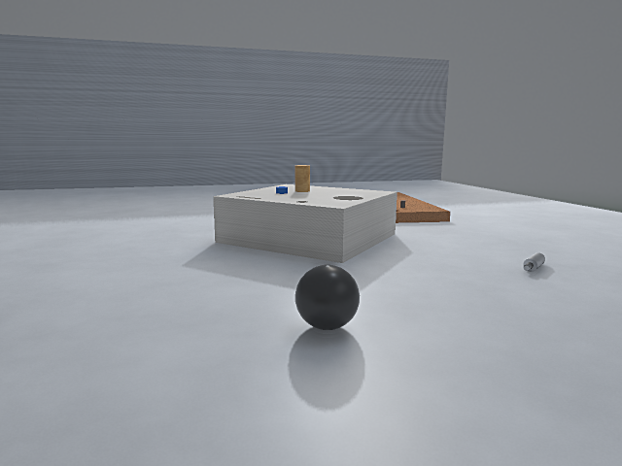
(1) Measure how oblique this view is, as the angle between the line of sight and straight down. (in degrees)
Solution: about 77°
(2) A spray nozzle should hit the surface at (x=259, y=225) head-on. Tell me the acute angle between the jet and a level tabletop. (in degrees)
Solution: about 0°
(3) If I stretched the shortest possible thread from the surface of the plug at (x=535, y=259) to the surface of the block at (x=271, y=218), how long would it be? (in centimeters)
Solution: about 14.4 centimeters
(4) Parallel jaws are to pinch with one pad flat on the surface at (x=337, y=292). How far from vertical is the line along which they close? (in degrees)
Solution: about 63°
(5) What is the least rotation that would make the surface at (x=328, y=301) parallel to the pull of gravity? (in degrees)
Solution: about 14°
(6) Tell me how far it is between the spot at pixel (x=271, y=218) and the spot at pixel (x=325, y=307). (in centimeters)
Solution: about 20.1 centimeters
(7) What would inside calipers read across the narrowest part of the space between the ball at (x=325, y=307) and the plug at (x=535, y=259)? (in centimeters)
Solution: about 18.2 centimeters
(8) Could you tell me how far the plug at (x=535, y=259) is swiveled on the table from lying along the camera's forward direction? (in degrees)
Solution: about 40°
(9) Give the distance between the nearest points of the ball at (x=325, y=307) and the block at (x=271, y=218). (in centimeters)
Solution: about 11.9 centimeters
